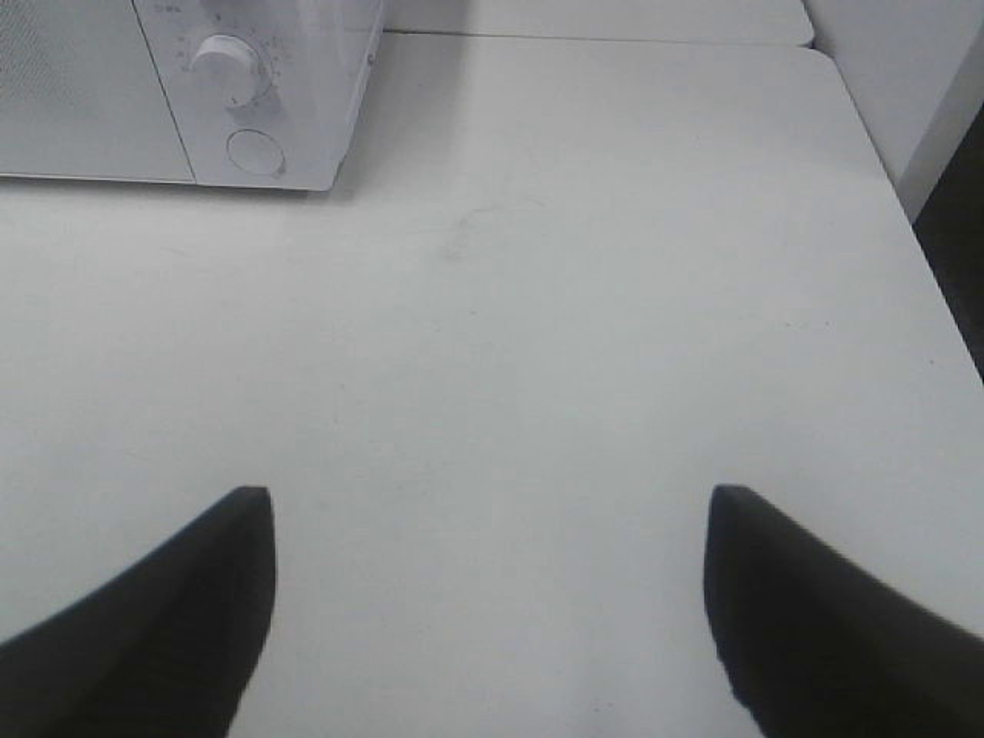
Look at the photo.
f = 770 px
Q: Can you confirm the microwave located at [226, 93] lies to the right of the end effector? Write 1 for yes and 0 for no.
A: 0
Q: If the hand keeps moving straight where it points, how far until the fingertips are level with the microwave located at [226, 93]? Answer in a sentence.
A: I'd say 37.1 centimetres.
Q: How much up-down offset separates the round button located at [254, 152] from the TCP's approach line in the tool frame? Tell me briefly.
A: About 0.7 centimetres up.
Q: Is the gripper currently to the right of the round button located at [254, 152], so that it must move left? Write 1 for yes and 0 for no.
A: 1
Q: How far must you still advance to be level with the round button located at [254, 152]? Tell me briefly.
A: About 41.1 centimetres.
